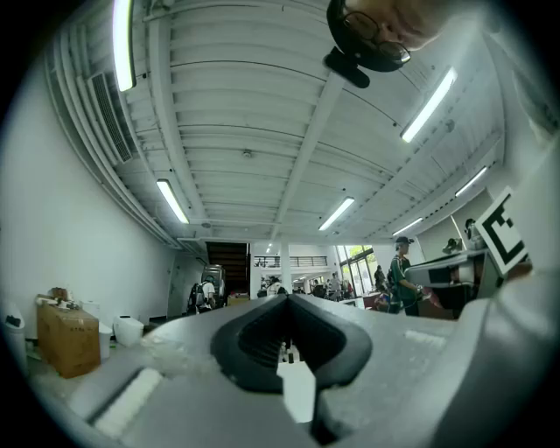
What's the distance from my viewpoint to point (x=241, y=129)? Roughly 132 centimetres.
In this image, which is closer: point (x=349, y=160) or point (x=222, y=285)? That's point (x=349, y=160).
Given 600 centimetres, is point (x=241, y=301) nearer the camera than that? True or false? true
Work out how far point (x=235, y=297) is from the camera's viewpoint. Its depth is about 295 centimetres.
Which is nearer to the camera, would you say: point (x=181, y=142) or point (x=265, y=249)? Point (x=181, y=142) is nearer the lens.
